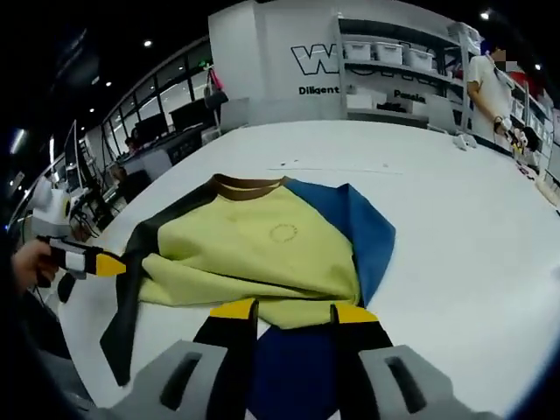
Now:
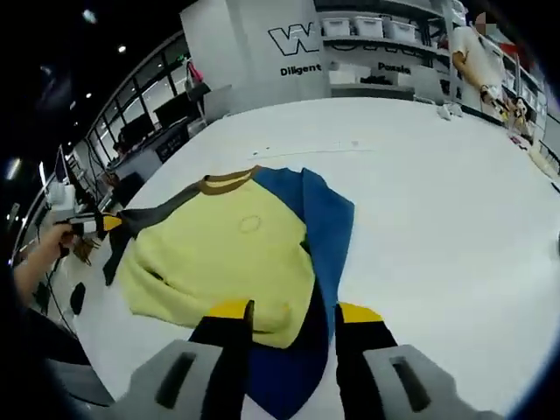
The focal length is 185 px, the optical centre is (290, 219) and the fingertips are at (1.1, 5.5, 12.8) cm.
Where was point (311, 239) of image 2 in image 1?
[358, 254]
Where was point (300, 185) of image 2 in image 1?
[342, 200]
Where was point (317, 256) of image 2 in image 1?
[362, 271]
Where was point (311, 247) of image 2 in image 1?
[359, 262]
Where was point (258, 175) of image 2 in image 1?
[289, 185]
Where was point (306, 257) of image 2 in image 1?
[352, 271]
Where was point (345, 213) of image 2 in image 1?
[388, 230]
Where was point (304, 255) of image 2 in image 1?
[350, 270]
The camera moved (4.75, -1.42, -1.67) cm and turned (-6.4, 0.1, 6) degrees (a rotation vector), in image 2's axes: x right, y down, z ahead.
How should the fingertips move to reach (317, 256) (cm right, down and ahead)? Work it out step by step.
In image 1: (362, 271)
Lens distortion: too large to triangulate
Depth ≈ 16.5 cm
Right of the camera = (x - centre x) × depth / focal length = (317 - 290) × 16.5 / 185 = 2.4 cm
Down from the camera = (y - centre y) × depth / focal length = (256 - 219) × 16.5 / 185 = 3.3 cm
From the fingertips = (right, down, depth) - fingertips = (2.4, 3.3, 16.5) - (1.1, 5.5, 12.8) = (1.3, -2.2, 3.7) cm
If I closed now, would that point be between the fingertips? no
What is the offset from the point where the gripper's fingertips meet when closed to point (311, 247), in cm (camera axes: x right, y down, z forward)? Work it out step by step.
In image 1: (359, 262)
Lens distortion: too large to triangulate
Depth ≈ 17.0 cm
Right of the camera = (x - centre x) × depth / focal length = (311 - 290) × 17.0 / 185 = 1.9 cm
Down from the camera = (y - centre y) × depth / focal length = (247 - 219) × 17.0 / 185 = 2.6 cm
From the fingertips = (right, down, depth) - fingertips = (1.9, 2.6, 17.0) - (1.1, 5.5, 12.8) = (0.8, -2.9, 4.2) cm
If I closed now, would that point be between the fingertips? no
